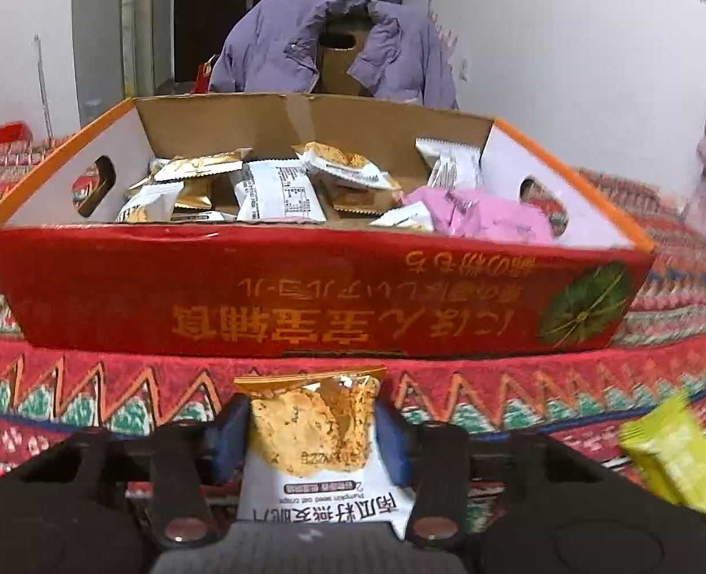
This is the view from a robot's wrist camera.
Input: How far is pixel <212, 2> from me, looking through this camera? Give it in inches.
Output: 136.2 inches.
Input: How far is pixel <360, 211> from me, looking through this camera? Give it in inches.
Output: 11.7 inches.
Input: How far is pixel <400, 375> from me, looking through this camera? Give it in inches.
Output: 7.5 inches.
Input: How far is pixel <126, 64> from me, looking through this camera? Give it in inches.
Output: 106.6 inches.
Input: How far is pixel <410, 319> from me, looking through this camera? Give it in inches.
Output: 7.2 inches.
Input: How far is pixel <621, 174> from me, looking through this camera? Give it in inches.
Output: 30.5 inches.
